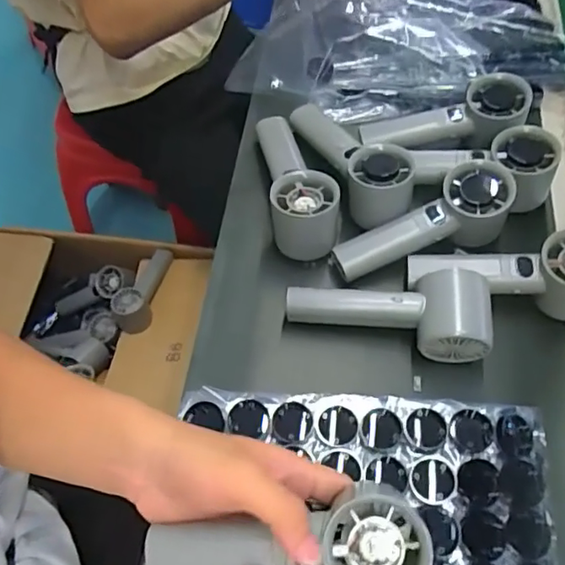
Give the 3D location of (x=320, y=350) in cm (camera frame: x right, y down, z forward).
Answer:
(3.3, 5.9, 48.5)

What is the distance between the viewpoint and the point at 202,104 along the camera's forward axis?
0.88 metres

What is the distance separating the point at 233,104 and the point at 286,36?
0.31 m

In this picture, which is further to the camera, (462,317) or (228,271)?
(228,271)

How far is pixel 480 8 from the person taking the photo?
1.972 feet

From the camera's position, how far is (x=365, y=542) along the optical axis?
307 mm

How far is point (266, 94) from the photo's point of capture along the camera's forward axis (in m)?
0.58

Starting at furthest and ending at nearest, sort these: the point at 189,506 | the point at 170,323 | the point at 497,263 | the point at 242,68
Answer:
the point at 170,323, the point at 242,68, the point at 497,263, the point at 189,506

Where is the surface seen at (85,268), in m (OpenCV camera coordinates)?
(-0.382, -0.027, 1.077)

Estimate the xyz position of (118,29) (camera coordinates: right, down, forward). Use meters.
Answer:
(-0.200, -0.310, 0.679)

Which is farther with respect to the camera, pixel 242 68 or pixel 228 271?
pixel 242 68

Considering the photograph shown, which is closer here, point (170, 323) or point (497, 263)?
point (497, 263)

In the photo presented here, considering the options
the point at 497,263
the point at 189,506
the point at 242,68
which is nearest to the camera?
the point at 189,506

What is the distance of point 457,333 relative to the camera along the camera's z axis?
403 millimetres

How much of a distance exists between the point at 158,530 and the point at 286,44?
1.623 feet

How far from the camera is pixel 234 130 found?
885 mm

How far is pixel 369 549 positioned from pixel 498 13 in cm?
55.7

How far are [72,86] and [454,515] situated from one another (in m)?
0.79

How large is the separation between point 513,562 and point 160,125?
70.6 cm

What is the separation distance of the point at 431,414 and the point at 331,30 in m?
0.42

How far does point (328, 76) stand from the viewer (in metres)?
0.58

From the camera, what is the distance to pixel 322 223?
447 mm

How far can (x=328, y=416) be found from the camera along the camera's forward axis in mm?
398
